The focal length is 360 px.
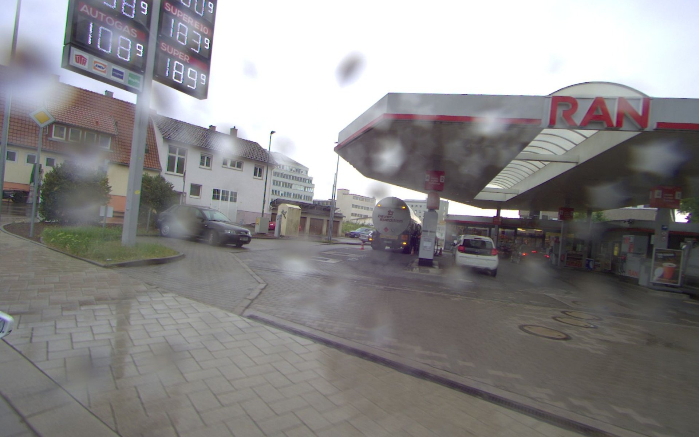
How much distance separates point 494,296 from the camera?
9.31m

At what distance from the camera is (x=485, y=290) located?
10.2 m

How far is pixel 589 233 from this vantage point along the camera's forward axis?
29730mm

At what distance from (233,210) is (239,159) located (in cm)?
521

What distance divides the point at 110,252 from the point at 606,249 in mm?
32385

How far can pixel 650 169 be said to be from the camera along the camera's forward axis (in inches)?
547

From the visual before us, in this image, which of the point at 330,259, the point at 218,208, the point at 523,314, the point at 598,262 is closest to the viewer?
the point at 523,314

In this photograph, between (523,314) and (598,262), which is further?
(598,262)

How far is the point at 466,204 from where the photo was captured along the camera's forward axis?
35.2 meters

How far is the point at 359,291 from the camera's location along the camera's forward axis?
26.3 feet

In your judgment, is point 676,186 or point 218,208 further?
point 218,208

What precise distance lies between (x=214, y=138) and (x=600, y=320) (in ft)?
124

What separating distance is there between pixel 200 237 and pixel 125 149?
22315 millimetres

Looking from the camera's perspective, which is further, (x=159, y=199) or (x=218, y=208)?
(x=218, y=208)

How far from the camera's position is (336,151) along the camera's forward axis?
17034 millimetres

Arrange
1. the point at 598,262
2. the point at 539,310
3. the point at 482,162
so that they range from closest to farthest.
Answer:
the point at 539,310 < the point at 482,162 < the point at 598,262

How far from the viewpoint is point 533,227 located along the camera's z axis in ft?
110

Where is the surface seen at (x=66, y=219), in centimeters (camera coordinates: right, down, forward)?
(-1052, -32, 1329)

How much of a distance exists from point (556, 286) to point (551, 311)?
567cm

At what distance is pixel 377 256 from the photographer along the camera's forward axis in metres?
18.0

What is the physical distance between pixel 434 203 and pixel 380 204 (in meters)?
7.05

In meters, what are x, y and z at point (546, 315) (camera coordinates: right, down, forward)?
(4.06, 1.75, 7.45)

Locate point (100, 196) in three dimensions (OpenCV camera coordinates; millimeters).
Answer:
(-9520, -1181, 13654)
